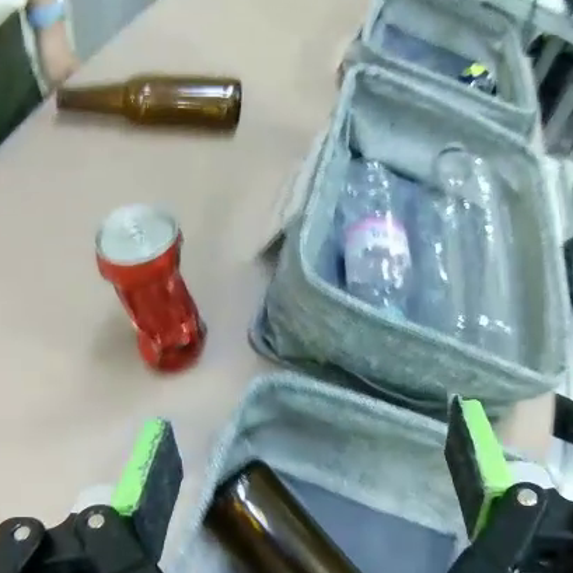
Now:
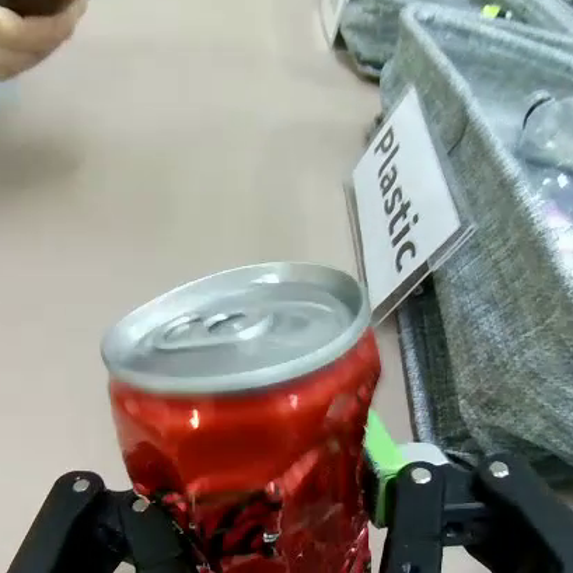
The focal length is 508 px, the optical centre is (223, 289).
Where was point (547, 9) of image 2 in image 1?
[524, 78]
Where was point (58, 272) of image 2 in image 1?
[92, 181]
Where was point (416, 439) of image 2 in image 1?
[250, 325]
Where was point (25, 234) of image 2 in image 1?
[80, 154]
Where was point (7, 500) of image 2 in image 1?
[26, 291]
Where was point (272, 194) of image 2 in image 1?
[235, 167]
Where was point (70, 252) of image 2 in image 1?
[103, 172]
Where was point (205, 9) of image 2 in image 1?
[260, 15]
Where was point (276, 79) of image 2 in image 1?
[281, 88]
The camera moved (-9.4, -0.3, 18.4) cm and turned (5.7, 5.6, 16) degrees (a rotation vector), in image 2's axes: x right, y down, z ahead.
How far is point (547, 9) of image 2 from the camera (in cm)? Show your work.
In image 1: (524, 78)
Lens distortion: too large to triangulate
Depth ~ 39.7 cm
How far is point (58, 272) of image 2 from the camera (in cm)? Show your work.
In image 1: (92, 181)
Lens distortion: too large to triangulate
Depth ~ 28.1 cm
